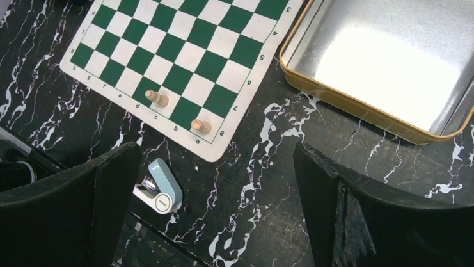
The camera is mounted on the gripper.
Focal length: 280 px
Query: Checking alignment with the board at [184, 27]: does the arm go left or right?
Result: left
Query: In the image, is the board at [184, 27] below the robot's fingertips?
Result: no
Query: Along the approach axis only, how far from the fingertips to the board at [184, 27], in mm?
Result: roughly 280 mm
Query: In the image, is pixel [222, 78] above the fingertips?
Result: yes
